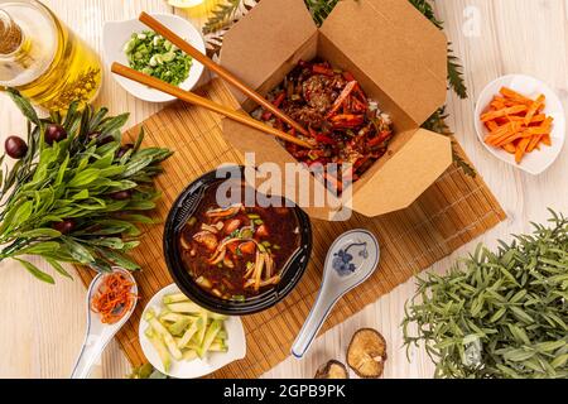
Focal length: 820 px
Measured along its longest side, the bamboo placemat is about 45.4 cm.
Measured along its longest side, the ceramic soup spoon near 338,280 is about 15.3 cm.
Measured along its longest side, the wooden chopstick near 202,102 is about 20.2 cm.
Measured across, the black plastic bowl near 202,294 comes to 14.5 cm.
